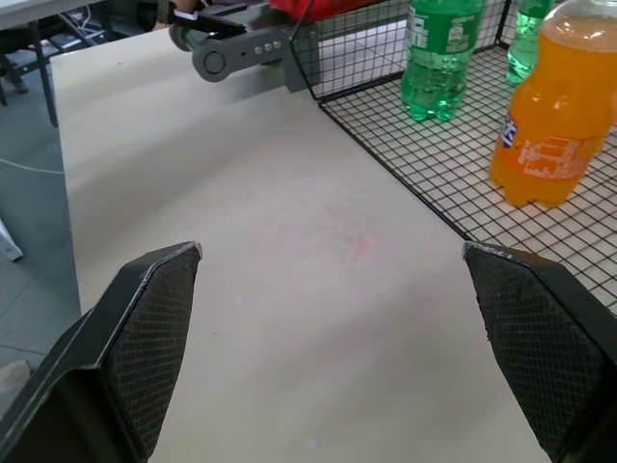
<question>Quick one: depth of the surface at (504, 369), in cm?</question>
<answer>Roughly 8.3 cm.</answer>
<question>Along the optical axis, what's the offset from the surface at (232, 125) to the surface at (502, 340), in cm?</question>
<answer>Roughly -31.7 cm.</answer>
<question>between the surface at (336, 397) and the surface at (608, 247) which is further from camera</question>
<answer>The surface at (608, 247).</answer>
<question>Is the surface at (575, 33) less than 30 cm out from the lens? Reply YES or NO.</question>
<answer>YES.</answer>
